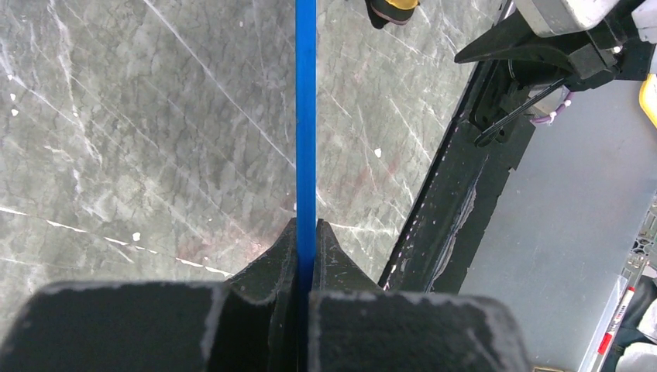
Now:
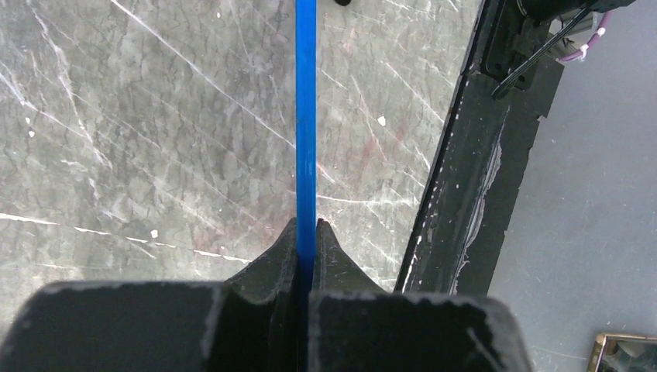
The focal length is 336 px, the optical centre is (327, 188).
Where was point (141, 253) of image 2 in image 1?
[118, 255]
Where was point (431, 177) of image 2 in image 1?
[412, 211]
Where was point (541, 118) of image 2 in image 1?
[511, 170]
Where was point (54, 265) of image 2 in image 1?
[15, 260]
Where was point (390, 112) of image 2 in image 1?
[387, 146]
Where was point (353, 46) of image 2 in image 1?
[363, 78]
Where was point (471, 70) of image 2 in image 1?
[461, 118]
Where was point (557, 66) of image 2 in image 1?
[530, 126]
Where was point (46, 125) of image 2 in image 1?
[33, 105]
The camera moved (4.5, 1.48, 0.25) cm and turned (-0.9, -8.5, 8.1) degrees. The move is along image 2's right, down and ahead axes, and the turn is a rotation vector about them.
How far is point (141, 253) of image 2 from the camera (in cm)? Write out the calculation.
In image 1: (118, 255)
Lens distortion: small
Without the rotation = (118, 255) rotated by (0.9, 8.5, -8.1) degrees = (192, 268)
Disparity in x = 192 - 141 = 51 px
Pixels from centre = 192 - 327 = -135 px
Depth = (focal length * move right - pixels from centre * move ahead) / disparity = (336 * 4.5 - (-135) * 0.25) / 51 = (1512 - (-33.75)) / 51 = 1545.75 / 51 = 30.3 cm
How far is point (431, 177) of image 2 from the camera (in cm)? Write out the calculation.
In image 1: (412, 211)
Lens distortion: small
Without the rotation = (412, 211) rotated by (0.9, 8.5, -8.1) degrees = (469, 190)
Disparity in x = 469 - 431 = 38 px
Pixels from centre = 469 - 327 = 142 px
Depth = (focal length * move right - pixels from centre * move ahead) / disparity = (336 * 4.5 - 142 * 0.25) / 38 = (1512 - 35.5) / 38 = 1476.5 / 38 = 38.9 cm
